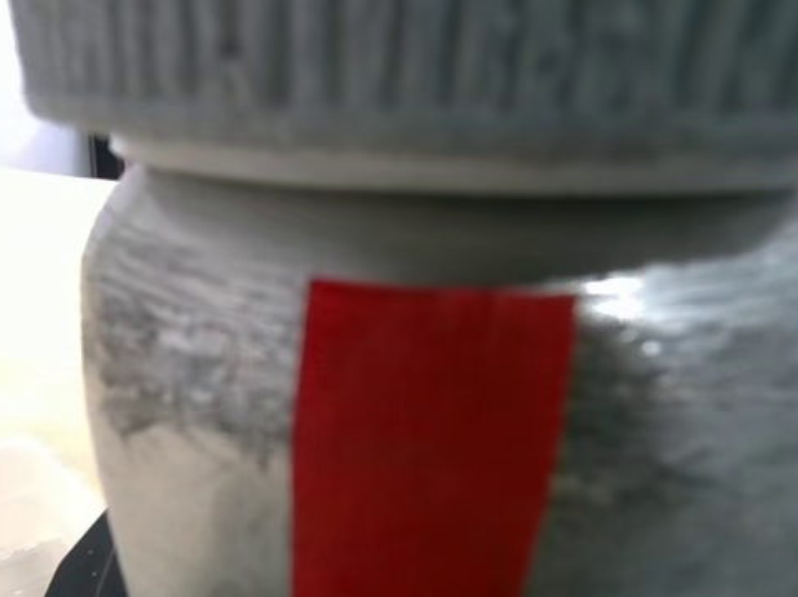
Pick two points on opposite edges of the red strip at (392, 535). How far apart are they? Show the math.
True size ≈ 2.0 cm
Endpoints: (293, 528), (533, 547)
Apparent size = √((533 - 293)² + (547 - 528)²) = 241 px
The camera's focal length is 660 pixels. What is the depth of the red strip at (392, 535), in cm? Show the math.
Distance from the camera = focal length · true size / apparent size = 660 · 2.0 / 241 = 5.5 cm
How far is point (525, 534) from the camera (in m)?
0.054
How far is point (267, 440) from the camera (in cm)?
5.4
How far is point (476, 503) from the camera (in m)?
0.054
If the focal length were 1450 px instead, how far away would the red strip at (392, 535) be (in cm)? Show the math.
Distance from the camera = focal length · true size / apparent size = 1450 · 2.0 / 241 = 12.0 cm
